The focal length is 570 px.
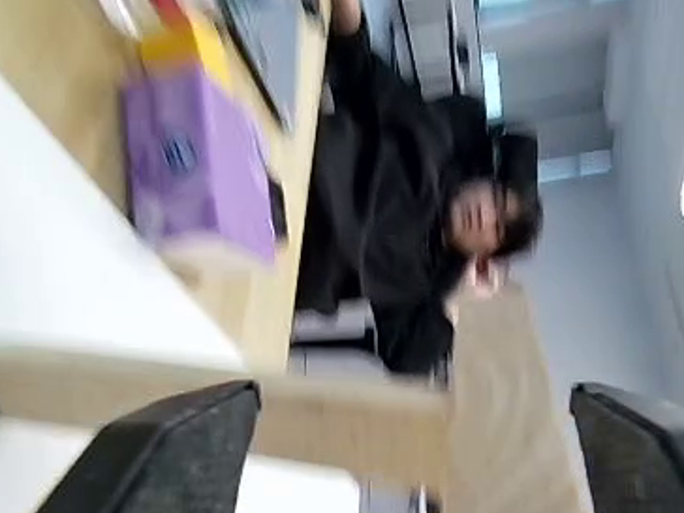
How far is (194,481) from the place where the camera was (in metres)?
0.076

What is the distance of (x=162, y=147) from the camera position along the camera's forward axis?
432 mm

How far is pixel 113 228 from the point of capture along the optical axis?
0.407m

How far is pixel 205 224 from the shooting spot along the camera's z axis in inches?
16.50

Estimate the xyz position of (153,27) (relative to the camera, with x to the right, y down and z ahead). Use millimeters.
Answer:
(-136, -165, 469)

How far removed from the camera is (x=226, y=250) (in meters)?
0.448

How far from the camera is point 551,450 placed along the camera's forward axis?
0.099 m

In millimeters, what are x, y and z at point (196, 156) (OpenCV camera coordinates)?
(-101, -68, 432)

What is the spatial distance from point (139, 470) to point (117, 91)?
452mm

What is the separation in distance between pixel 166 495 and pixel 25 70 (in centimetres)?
38.6

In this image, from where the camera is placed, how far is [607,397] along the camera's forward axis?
8.2 cm

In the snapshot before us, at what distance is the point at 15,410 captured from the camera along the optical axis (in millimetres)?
288

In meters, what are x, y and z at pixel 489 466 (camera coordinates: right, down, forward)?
(0.027, 0.038, 0.098)

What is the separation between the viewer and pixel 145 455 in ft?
0.219
